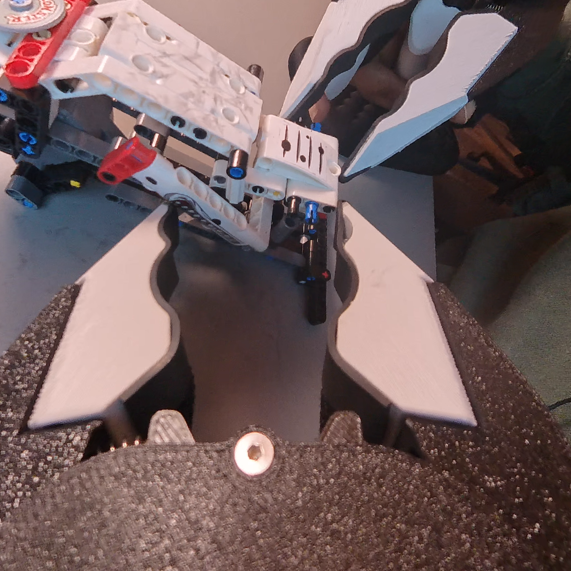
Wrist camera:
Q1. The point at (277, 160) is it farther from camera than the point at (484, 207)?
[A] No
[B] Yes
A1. A

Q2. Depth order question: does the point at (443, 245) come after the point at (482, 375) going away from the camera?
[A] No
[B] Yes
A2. B

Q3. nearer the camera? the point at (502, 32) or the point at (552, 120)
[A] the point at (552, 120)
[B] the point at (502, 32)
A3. B

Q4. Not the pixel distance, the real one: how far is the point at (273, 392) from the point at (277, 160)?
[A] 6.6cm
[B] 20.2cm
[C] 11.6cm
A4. C

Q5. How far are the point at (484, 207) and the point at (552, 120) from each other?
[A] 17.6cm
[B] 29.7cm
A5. A

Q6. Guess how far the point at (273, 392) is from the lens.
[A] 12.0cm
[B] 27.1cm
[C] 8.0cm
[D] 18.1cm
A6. D

